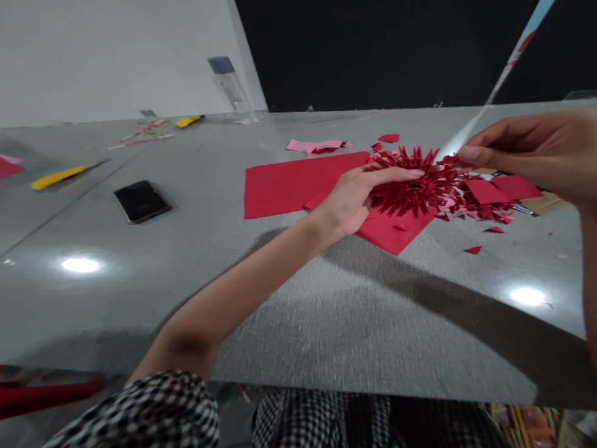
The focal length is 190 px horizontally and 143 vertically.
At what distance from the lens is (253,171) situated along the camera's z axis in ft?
1.678

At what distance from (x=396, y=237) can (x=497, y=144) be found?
20.0 cm

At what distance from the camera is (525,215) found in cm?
27.4

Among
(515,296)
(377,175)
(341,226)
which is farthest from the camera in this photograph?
(515,296)

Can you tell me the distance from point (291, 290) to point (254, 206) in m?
0.232

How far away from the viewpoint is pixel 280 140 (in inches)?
23.16

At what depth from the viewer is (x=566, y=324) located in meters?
0.176

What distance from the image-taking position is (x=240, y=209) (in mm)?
428

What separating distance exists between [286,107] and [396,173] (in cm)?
75.6

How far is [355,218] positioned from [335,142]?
439 mm

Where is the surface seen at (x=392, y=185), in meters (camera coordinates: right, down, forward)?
(0.096, -0.051, 0.185)

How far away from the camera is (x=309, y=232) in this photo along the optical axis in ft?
0.606

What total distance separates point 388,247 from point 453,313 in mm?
137

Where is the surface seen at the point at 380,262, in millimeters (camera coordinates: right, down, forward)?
(125, 78, 280)

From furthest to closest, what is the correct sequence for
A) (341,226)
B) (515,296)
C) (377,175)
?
1. (515,296)
2. (341,226)
3. (377,175)

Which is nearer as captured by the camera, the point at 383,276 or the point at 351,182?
the point at 351,182

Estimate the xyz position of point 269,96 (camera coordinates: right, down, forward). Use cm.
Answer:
(-9.4, -58.8, 71.4)

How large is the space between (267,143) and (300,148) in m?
0.116

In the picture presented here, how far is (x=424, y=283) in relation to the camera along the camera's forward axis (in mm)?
245

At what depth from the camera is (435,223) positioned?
0.304 meters

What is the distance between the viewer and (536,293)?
0.205 meters

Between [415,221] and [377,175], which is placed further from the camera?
[415,221]

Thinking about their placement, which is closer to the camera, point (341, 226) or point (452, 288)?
point (341, 226)
